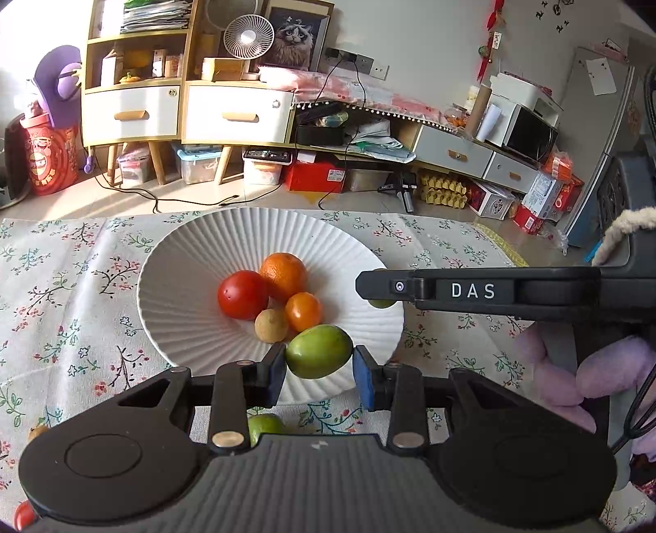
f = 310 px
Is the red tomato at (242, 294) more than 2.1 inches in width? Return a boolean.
False

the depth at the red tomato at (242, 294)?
8.6 inches from the camera.

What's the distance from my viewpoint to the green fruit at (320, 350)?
5.4 inches.

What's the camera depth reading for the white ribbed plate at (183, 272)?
That's 9.0 inches.

